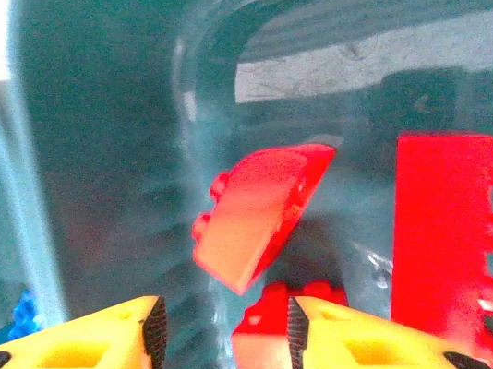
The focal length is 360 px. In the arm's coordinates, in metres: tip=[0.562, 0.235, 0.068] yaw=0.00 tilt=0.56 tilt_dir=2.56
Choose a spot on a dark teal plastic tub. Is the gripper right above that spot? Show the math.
Dark teal plastic tub: pixel (97, 90)
Where the gripper would land: (261, 280)
Gap right in the image ≈ -0.047 m
Gap up in the image ≈ 0.059 m
Image right, in the arm's axes = (cos(yaw), sin(yaw)) = (cos(0.00), sin(0.00)) = (1.000, 0.000)
Image up, in the arm's axes = (-sin(yaw), cos(yaw)) = (0.000, 1.000)
Move = gap right × image right + gap up × image up = -0.047 × (1.000, 0.000) + 0.059 × (0.000, 1.000) = (-0.047, 0.059) m
New position = tip + move = (0.562, 0.235) + (-0.047, 0.059) = (0.515, 0.294) m
Distance to move = √((-0.047)² + 0.059²) = 0.075 m
Lined up (within 0.02 m)? 0.075 ≥ 0.02, so no
